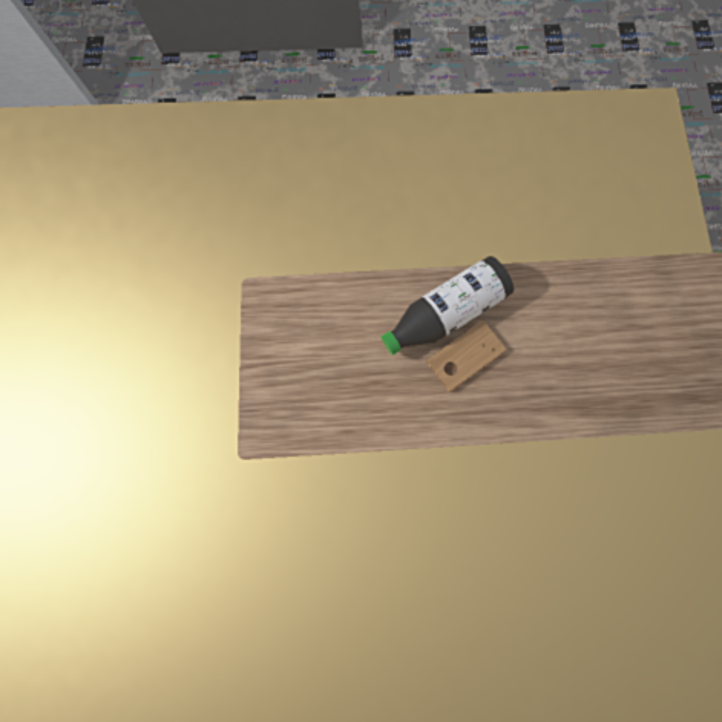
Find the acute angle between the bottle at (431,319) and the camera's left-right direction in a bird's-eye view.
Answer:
32°
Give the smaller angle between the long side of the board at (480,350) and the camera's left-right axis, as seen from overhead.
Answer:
35°
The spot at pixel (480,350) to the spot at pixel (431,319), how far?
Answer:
3.4 inches
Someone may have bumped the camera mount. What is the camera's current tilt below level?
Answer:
76°
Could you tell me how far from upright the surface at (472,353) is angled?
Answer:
90°
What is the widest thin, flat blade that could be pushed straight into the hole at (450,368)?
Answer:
0.7 inches
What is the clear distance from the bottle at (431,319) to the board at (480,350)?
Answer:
0.4 inches
